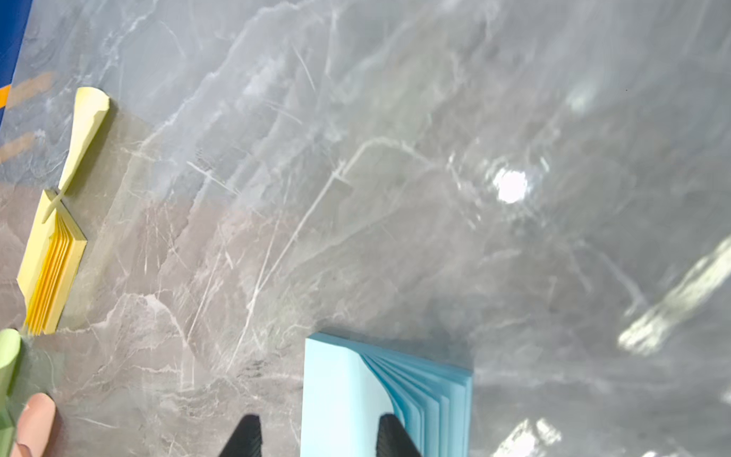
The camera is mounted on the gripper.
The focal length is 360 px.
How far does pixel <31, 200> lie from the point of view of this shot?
32.9 centimeters

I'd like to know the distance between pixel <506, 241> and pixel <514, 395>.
5.7 centimeters

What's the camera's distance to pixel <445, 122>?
16.1 centimeters

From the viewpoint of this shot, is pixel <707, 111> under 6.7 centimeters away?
no

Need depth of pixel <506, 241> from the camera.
15.2 centimeters

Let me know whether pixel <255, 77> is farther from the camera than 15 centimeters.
yes

